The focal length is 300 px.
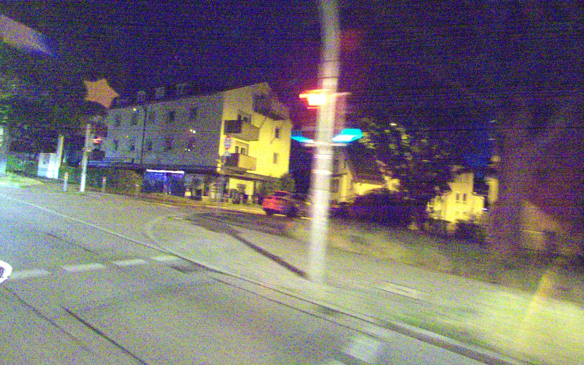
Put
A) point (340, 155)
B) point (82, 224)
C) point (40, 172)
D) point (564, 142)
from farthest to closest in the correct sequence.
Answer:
point (340, 155) > point (40, 172) > point (564, 142) > point (82, 224)

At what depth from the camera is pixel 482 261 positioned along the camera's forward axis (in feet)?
25.7

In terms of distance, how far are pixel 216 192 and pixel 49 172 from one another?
11.6 m

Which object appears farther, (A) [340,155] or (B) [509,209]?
(A) [340,155]

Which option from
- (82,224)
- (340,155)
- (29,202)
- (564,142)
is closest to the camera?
(82,224)

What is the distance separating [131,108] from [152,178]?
851 cm

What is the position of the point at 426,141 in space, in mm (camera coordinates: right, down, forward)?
(7593, -2691, 17095)

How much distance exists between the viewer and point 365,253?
793 cm

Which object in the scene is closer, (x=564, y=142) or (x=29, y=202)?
(x=29, y=202)

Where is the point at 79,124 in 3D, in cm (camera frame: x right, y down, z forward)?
(-1202, -359, 1691)

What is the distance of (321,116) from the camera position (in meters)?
5.05

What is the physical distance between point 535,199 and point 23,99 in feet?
89.8

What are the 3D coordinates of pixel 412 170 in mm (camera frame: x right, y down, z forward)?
(8174, -1329, 20545)

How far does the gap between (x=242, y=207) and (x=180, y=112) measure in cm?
1138

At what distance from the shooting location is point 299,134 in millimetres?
5407

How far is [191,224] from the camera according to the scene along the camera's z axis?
9.24 meters

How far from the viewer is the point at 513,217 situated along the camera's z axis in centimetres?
802

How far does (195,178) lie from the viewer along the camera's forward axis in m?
27.5

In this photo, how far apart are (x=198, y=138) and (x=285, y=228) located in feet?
62.1

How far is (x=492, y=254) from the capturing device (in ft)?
26.4

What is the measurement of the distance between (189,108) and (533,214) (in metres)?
26.7

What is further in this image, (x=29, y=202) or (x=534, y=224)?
(x=534, y=224)

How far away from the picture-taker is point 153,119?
30.6 m
